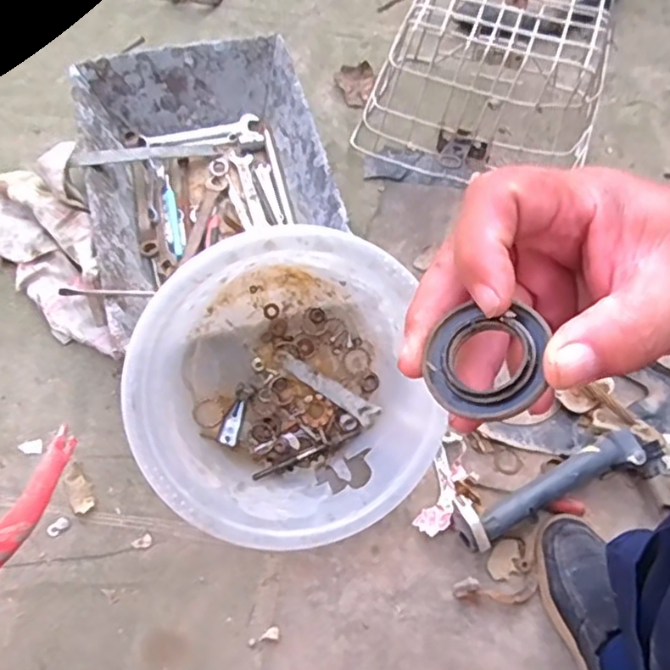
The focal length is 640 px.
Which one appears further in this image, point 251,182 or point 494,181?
point 251,182

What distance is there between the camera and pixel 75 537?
71.9 cm

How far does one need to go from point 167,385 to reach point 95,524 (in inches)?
7.43

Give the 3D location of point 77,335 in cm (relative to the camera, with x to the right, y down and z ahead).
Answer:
(-32.6, 0.0, 80.6)

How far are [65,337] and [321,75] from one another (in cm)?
58.7

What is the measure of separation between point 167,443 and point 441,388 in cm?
50.3

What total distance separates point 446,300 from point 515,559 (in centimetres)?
60.2

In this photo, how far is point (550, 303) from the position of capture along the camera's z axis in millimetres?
263

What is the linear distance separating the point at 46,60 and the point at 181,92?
0.862 ft

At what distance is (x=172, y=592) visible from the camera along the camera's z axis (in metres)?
0.71

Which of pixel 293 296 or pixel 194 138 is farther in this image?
pixel 194 138

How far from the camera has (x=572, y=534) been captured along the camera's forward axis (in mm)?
730

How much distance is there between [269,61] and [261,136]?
107 mm

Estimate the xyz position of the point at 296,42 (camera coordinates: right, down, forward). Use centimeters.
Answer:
(-6.5, -49.4, 107.5)

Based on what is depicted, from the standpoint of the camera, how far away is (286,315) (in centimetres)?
74.8

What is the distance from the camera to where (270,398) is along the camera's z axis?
75.7 centimetres

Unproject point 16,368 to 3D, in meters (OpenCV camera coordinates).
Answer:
(-0.400, 0.042, 0.797)

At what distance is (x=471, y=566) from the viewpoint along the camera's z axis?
0.74m

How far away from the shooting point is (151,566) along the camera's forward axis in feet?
2.35

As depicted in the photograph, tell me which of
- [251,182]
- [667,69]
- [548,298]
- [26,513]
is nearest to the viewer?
[548,298]

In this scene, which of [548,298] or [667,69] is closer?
[548,298]

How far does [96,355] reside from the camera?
2.659 feet

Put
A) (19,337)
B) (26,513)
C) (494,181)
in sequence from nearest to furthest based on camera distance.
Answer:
1. (494,181)
2. (26,513)
3. (19,337)
